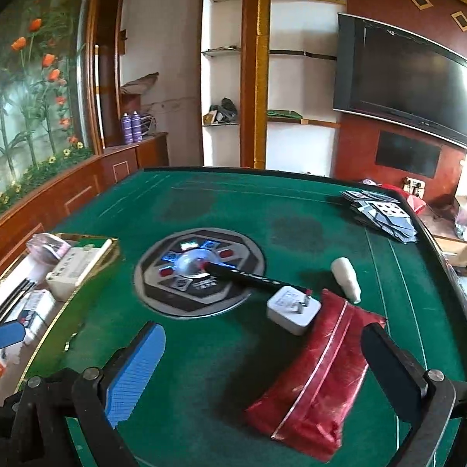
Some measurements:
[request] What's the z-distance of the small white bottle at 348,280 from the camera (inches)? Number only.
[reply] 11.2
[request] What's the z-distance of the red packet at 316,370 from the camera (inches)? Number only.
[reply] 7.3
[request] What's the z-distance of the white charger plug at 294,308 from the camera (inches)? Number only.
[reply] 9.6
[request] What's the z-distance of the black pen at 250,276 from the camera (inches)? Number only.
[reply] 11.7
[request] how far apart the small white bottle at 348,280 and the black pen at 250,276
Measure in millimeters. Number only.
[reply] 123
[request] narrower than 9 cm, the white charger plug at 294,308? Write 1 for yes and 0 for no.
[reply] 1
